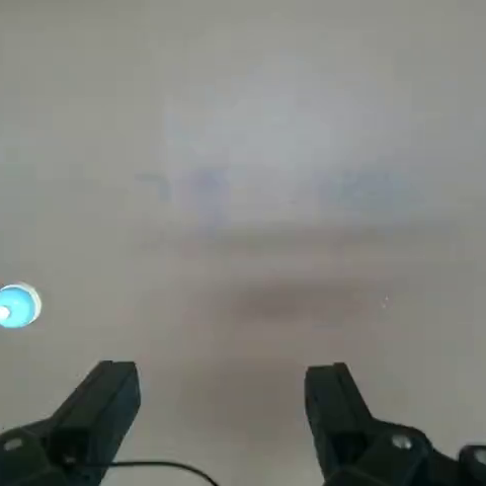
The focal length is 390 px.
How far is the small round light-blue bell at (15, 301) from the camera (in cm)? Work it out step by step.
Real span ~ 6.2 cm
Opposite edges: (15, 284), (15, 327)
Apparent span = 327 - 284 = 43 px
Distance = focal length * real span / apparent span = 390 * 6.2 / 43 = 56.2 cm
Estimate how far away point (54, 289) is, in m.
0.569
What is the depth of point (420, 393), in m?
0.565
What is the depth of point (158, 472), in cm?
61.4
